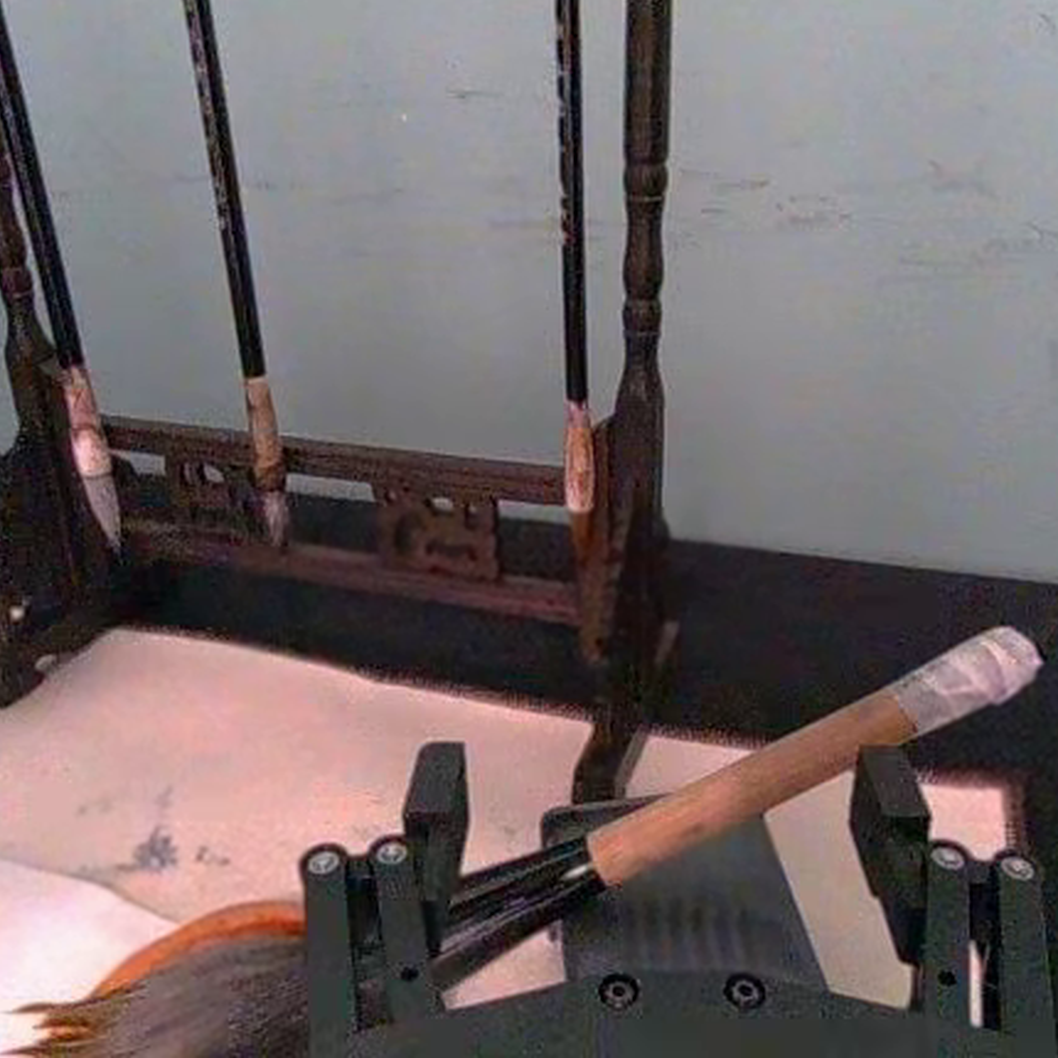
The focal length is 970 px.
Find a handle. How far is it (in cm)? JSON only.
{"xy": [997, 663], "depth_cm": 22.5}
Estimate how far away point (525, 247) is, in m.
0.476
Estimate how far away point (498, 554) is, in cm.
35.1
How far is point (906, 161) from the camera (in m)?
0.410
